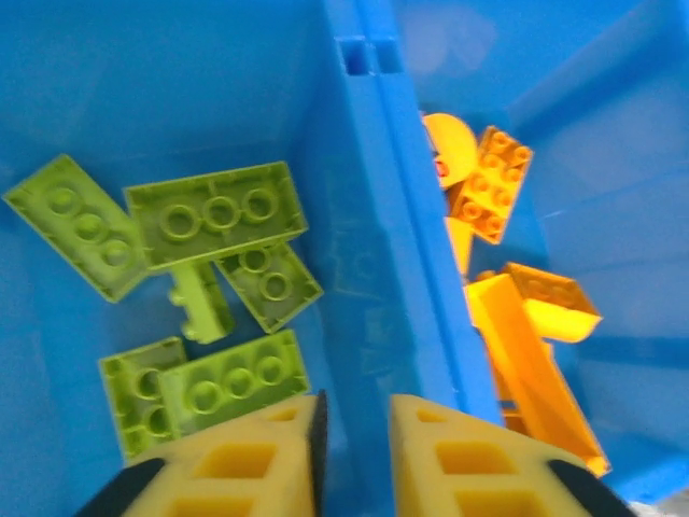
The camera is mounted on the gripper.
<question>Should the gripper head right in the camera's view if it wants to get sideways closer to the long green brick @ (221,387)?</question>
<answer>no</answer>
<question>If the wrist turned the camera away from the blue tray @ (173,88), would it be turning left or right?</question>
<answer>right</answer>
